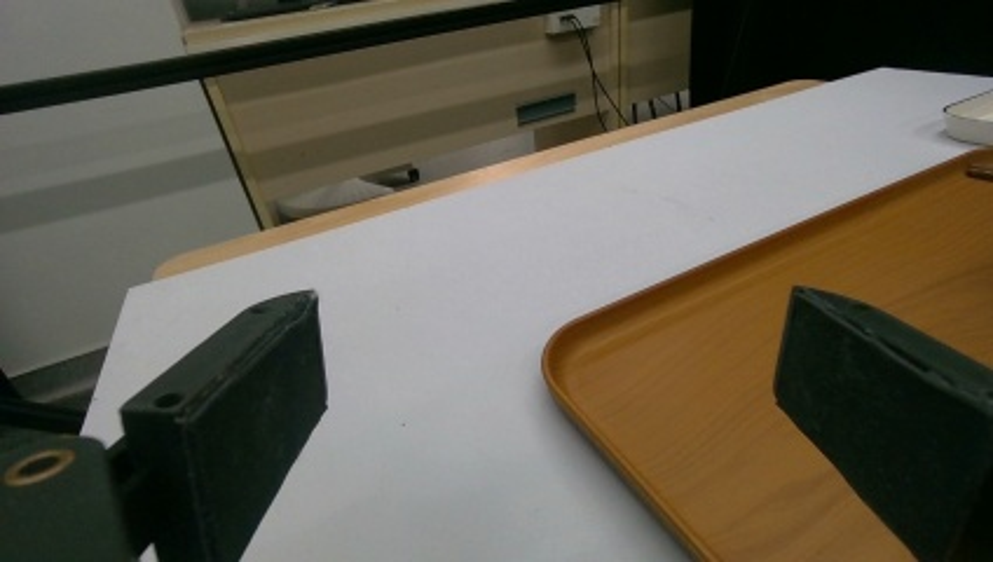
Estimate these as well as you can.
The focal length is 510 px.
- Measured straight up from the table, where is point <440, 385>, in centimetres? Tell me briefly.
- Its height is 0.0 cm.
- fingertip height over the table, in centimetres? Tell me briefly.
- The tips are 8.9 cm up.
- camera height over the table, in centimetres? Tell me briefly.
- It's 15.5 cm up.
